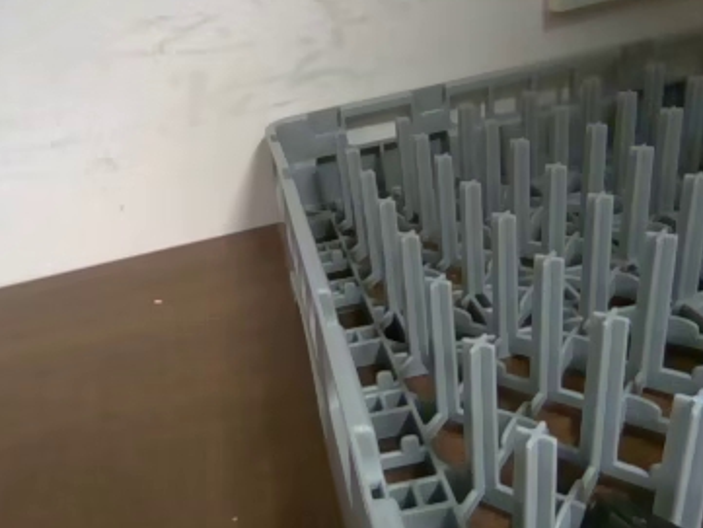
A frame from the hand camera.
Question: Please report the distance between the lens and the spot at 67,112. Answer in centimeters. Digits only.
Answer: 52.9

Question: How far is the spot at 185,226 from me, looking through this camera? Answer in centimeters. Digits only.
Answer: 60.1

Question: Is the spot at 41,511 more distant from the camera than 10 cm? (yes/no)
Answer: Yes

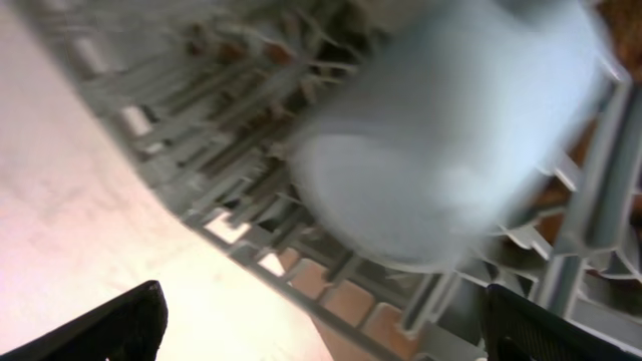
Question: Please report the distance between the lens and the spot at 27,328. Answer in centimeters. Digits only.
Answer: 31.8

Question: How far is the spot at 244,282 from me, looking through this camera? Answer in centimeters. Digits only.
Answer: 53.1

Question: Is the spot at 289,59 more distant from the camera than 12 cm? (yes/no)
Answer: Yes

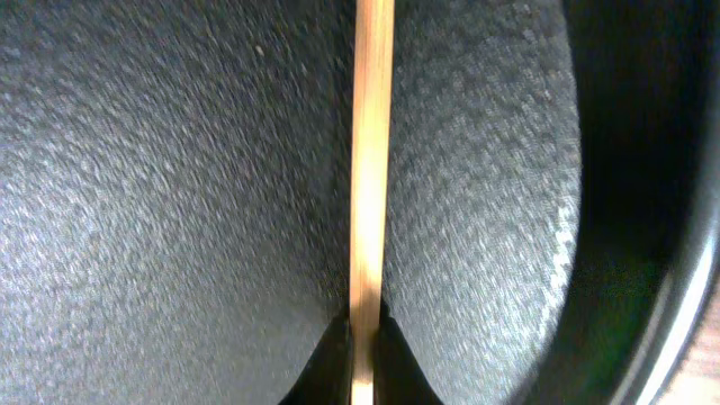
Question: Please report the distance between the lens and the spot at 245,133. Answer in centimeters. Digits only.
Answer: 7.4

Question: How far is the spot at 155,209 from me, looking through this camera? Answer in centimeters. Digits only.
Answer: 8.2

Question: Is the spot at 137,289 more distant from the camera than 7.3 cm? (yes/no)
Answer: Yes

